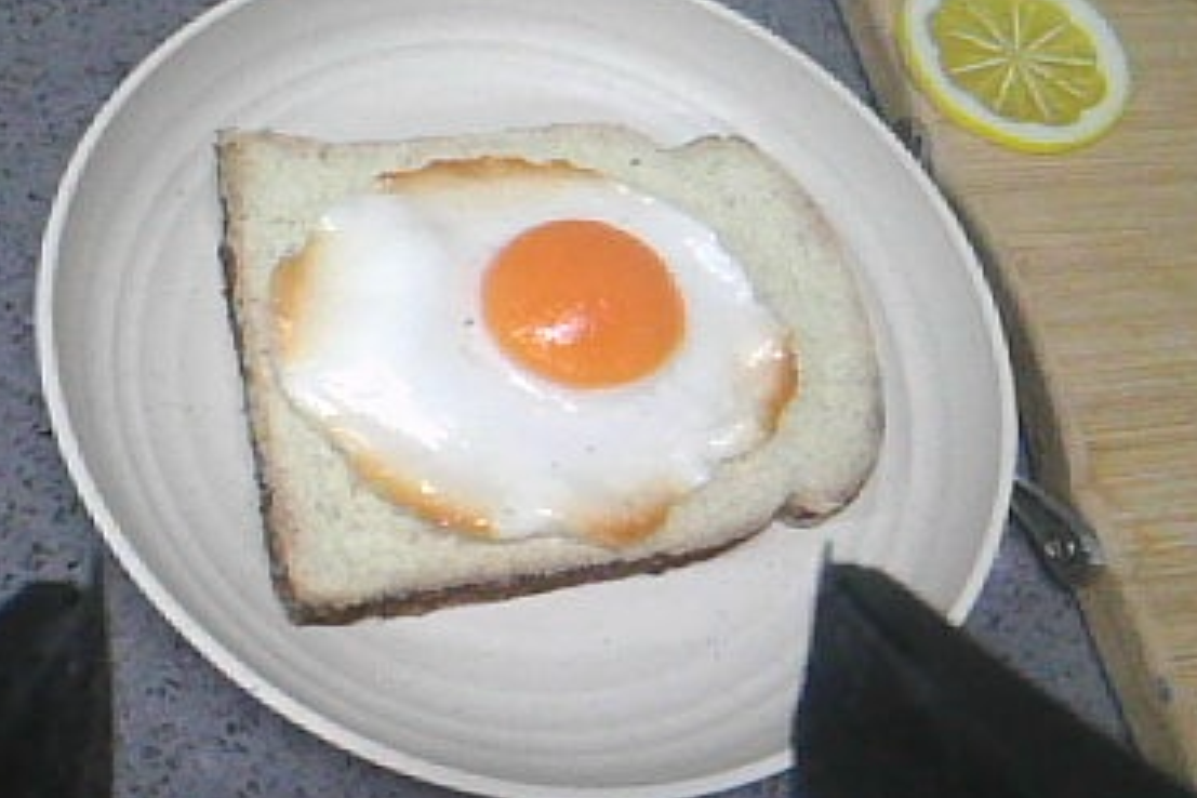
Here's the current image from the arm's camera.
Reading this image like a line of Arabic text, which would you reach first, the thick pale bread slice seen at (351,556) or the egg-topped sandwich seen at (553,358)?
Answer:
The egg-topped sandwich
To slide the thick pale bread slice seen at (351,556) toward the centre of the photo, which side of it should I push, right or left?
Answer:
Left
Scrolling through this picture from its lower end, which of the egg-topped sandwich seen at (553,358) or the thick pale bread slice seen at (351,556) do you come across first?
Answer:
The thick pale bread slice
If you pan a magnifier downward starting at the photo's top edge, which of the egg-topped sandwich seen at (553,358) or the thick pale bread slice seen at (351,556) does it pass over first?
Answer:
The egg-topped sandwich
